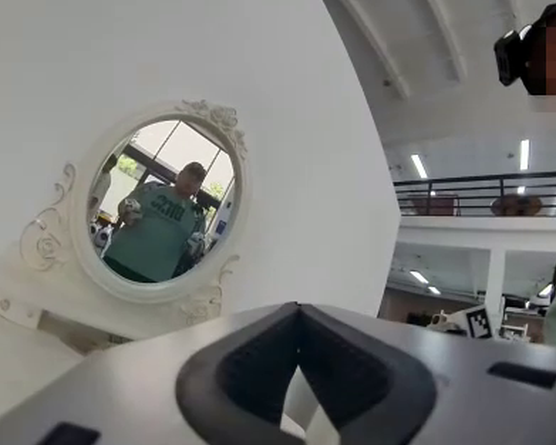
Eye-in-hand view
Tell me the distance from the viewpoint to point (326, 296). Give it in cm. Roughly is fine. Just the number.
117

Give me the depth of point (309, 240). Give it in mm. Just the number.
1050

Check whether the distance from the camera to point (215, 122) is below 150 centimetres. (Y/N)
Y

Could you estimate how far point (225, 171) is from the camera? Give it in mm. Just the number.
772

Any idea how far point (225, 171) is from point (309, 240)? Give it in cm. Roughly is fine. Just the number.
53

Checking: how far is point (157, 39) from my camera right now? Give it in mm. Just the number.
532

